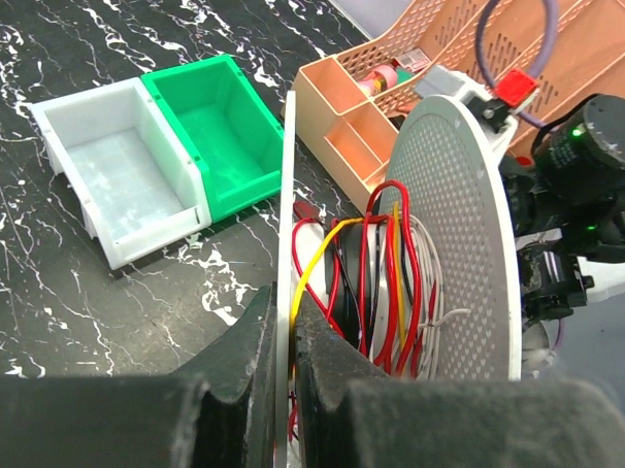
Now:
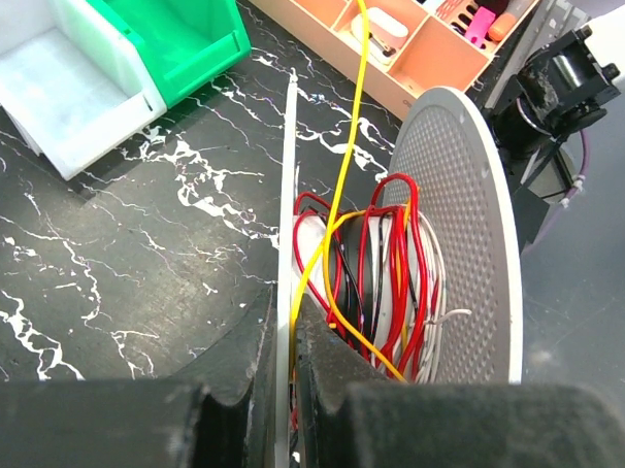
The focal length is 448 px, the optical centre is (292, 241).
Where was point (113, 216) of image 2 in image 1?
[142, 307]
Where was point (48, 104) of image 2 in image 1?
[111, 194]
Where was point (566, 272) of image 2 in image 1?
hidden
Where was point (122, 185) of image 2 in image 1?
[156, 279]
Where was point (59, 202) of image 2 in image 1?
[98, 284]
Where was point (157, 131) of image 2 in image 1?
[197, 237]
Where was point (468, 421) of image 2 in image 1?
on the gripper
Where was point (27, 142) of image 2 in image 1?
[85, 224]
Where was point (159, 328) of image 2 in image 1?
hidden
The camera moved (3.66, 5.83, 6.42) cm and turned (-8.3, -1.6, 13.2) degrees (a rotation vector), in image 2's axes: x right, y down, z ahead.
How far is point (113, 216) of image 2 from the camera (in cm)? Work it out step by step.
In image 1: (142, 307)
Lens distortion: small
With the camera's turn undone = (142, 307) rotated by (8.3, 1.6, -13.2) degrees = (169, 272)
Parallax in x = 169 − 113 = 56 px
Pixels from centre = 169 − 292 = -123 px
Depth = (focal length × move right − pixels from centre × move ahead) / parallax = (448 × 3.66 − (-123) × 6.42) / 56 = (1639.68 − (-789.66)) / 56 = 2429.34 / 56 = 43.4 cm
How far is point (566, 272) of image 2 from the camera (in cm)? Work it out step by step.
In image 1: hidden, so can't triangulate
Depth by eye ≈ 51.2 cm
